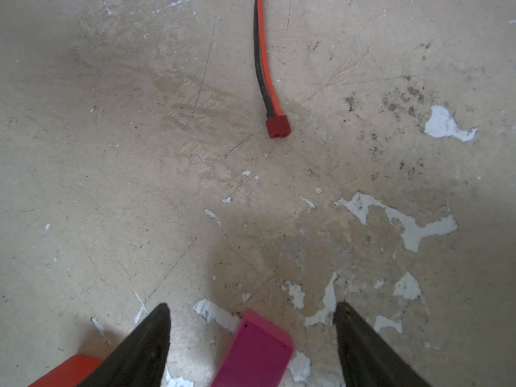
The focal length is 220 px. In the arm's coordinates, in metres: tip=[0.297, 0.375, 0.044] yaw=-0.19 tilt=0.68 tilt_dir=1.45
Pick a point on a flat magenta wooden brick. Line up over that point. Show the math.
Flat magenta wooden brick: at (254, 351)
Going straight down, the gripper lands at: (252, 297)
Gap right in the image ≈ 0.002 m
Gap up in the image ≈ -0.020 m
Image right, in the arm's axes = (cos(yaw), sin(yaw)) = (cos(-0.19), sin(-0.19)) = (0.982, -0.189)
Image up, in the arm's axes = (-sin(yaw), cos(yaw)) = (0.189, 0.982)
Move = gap right × image right + gap up × image up = 0.002 × (0.982, -0.189) + (-0.020) × (0.189, 0.982) = (-0.002, -0.020) m
New position = tip + move = (0.297, 0.375) + (-0.002, -0.020) = (0.295, 0.355) m
Length of the move = √((-0.002)² + (-0.020)²) = 0.02010 m
Lined up before moving (within 0.02 m)? 0.02010 ≥ 0.02, so no
